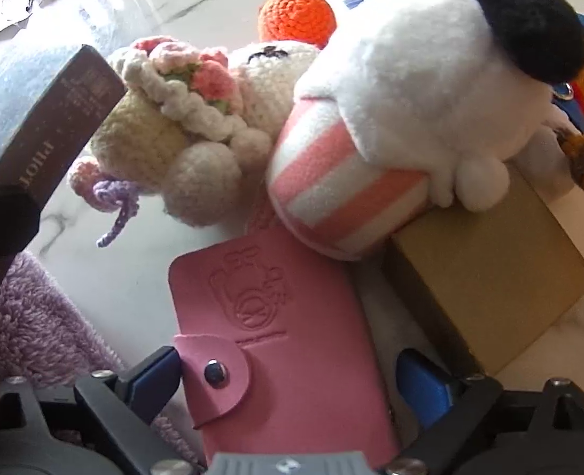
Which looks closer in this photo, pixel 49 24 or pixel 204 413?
pixel 204 413

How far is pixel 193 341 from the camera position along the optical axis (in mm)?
133

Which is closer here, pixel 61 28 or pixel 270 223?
pixel 270 223

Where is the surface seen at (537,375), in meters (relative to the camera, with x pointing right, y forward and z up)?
(0.125, 0.167, -0.068)

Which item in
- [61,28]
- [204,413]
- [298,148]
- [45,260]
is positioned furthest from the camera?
[61,28]

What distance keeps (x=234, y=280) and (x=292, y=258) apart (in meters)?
0.025

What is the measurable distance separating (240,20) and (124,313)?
226 mm

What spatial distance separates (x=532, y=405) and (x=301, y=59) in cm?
16.7

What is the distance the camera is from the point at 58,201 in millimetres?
236

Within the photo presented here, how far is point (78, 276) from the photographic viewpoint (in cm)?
21.5

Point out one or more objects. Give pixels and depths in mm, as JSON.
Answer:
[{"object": "pink snap-flap card wallet", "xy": [281, 343], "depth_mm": 132}, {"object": "brown cardboard box", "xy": [495, 274], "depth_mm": 137}]

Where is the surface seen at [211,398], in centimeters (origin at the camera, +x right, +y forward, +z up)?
(-2.7, 12.4, -5.3)

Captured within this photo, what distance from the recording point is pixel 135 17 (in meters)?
0.296

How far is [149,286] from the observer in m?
0.207

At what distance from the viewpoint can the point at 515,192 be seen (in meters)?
0.146

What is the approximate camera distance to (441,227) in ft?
0.476

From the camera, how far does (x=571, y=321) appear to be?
0.572 ft

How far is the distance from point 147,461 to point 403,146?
119 mm
